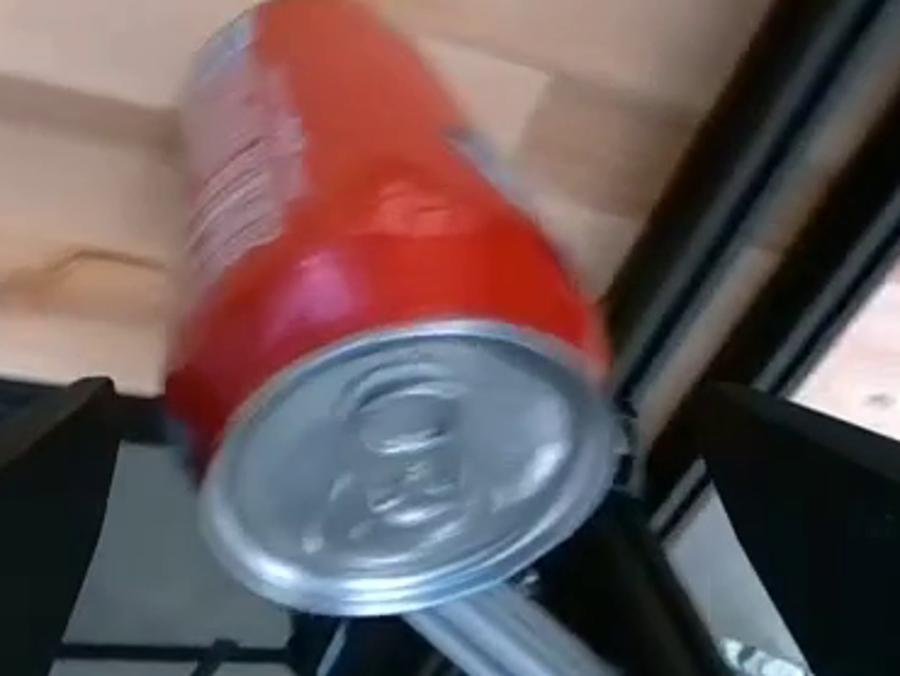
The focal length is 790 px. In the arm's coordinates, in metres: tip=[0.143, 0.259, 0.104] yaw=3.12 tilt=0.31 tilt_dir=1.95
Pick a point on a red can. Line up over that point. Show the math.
Red can: pixel (378, 363)
Spot straight below the gripper: (432, 407)
Gap right in the image ≈ -0.008 m
Gap up in the image ≈ 0.016 m
Image right, in the arm's axes = (cos(yaw), sin(yaw)) = (cos(3.12), sin(3.12)) = (-1.000, 0.022)
Image up, in the arm's axes = (-sin(yaw), cos(yaw)) = (-0.022, -1.000)
Move = gap right × image right + gap up × image up = -0.008 × (-1.000, 0.022) + 0.016 × (-0.022, -1.000) = (0.008, -0.016) m
Target = tip + move = (0.143, 0.259) + (0.008, -0.016) = (0.151, 0.243) m
Length of the move = √(0.008² + (-0.016)²) = 0.018 m
Lined up already (within 0.02 m)? 0.018 < 0.02, so yes
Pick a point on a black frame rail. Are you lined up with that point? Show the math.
Black frame rail: pixel (874, 159)
Spot straight below the gripper: (432, 407)
Gap right in the image ≈ 0.151 m
Gap up in the image ≈ -0.027 m (measured in the arm's xy plane; from this camera angle, the point appears above the landing spot)
Image right, in the arm's axes = (cos(yaw), sin(yaw)) = (cos(3.12), sin(3.12)) = (-1.000, 0.022)
Image up, in the arm's axes = (-sin(yaw), cos(yaw)) = (-0.022, -1.000)
Move = gap right × image right + gap up × image up = 0.151 × (-1.000, 0.022) + (-0.027) × (-0.022, -1.000) = (-0.150, 0.030) m
Target = tip + move = (0.143, 0.259) + (-0.150, 0.030) = (-0.007, 0.289) m
Length of the move = √((-0.150)² + 0.030²) = 0.153 m
Lined up (within 0.02 m)? 0.153 ≥ 0.02, so no
